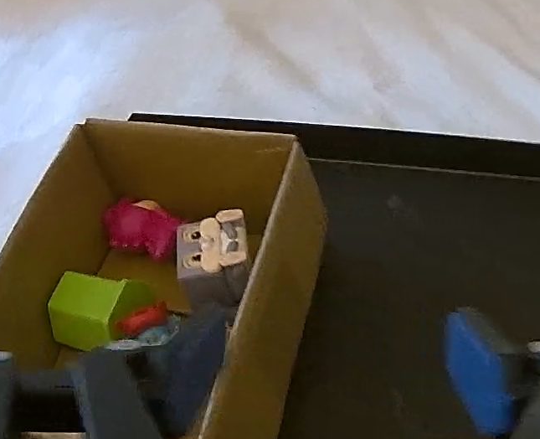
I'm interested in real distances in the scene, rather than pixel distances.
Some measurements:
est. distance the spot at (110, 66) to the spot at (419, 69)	32.1cm
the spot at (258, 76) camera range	57.7cm
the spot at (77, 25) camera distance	71.5cm
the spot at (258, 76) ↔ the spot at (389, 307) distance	28.3cm
